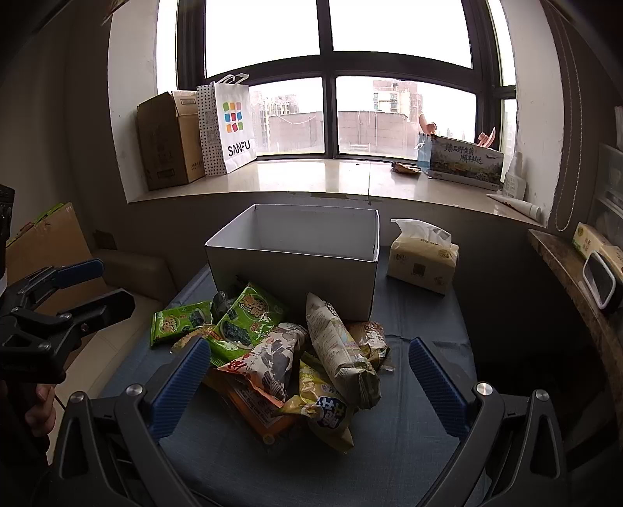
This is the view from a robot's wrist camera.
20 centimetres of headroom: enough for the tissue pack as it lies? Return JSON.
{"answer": true}
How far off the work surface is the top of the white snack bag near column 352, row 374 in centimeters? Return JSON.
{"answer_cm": 11.4}
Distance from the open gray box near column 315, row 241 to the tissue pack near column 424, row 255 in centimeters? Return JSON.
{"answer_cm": 25.0}
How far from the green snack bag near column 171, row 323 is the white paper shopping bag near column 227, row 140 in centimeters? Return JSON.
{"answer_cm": 78.2}
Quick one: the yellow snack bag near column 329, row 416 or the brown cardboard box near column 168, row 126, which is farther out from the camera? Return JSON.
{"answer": "brown cardboard box"}
